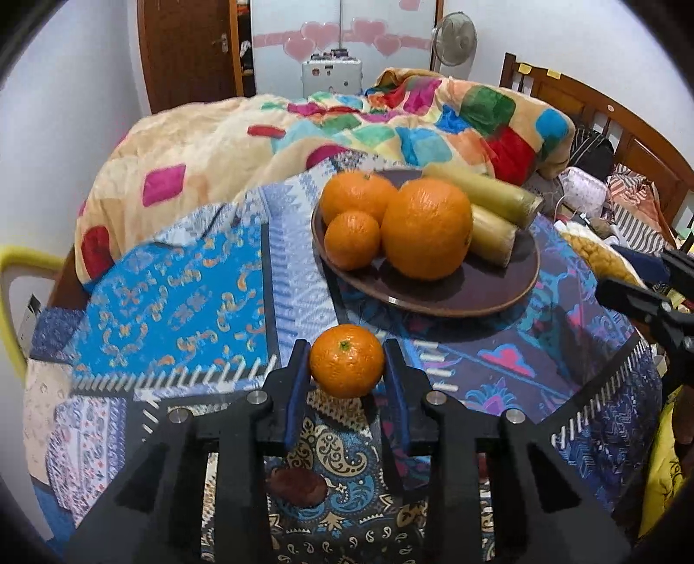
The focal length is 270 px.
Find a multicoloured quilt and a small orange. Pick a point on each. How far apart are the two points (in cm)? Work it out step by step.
Multicoloured quilt: at (181, 159), depth ≈ 39.4 cm
Small orange: at (345, 359), depth ≈ 10.3 cm
Gap across the image ≈ 40.5 cm
Depth gap = 39.4 - 10.3 = 29.1 cm
Straight-line distance = sqrt(gap across the image^2 + depth gap^2) = sqrt(40.5^2 + 29.1^2) = 49.9 cm
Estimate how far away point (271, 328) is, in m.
0.164
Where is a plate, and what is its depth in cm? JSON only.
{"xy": [480, 288], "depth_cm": 17.4}
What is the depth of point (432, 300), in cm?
16.2
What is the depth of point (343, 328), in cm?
11.5
